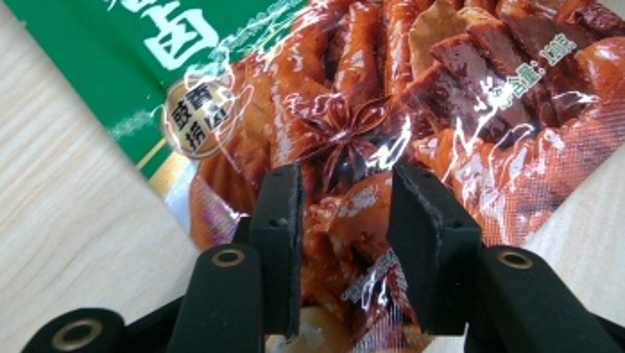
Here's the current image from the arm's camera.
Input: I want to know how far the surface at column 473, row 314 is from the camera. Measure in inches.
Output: About 2.8 in
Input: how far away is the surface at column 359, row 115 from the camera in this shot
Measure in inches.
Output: About 4.7 in
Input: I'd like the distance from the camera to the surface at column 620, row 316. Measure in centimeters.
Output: About 11.2 cm
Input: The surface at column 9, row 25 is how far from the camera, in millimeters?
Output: About 145 mm
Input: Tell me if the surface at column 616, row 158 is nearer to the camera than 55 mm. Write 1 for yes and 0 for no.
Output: 0
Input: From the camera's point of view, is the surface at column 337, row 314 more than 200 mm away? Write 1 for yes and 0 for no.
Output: 0
